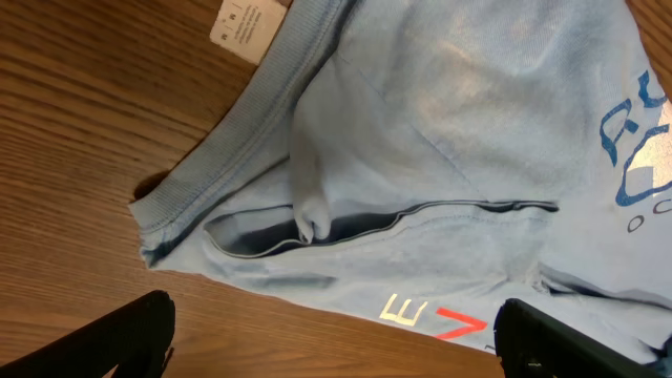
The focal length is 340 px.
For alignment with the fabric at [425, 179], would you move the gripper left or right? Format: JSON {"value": "right"}
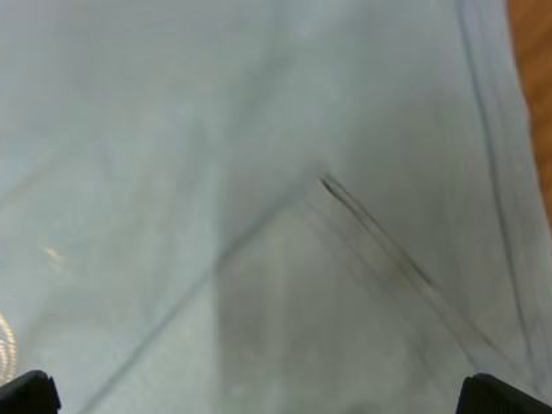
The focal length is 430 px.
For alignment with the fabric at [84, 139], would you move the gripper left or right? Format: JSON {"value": "left"}
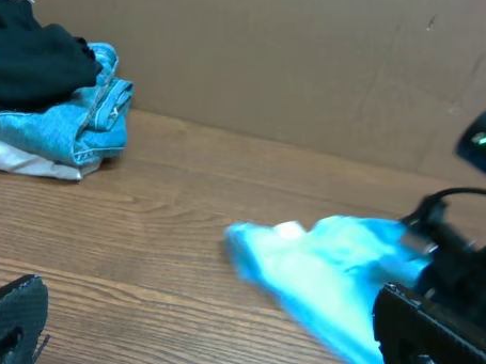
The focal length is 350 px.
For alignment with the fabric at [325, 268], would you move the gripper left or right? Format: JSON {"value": "right"}
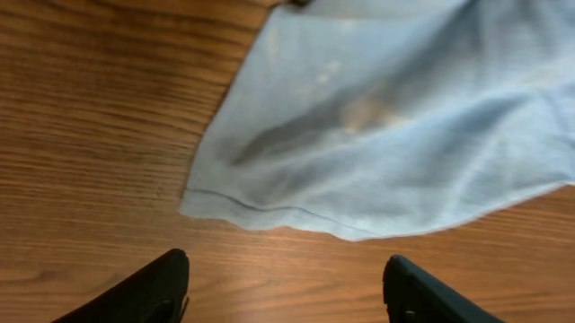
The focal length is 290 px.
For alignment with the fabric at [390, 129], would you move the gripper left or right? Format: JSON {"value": "right"}
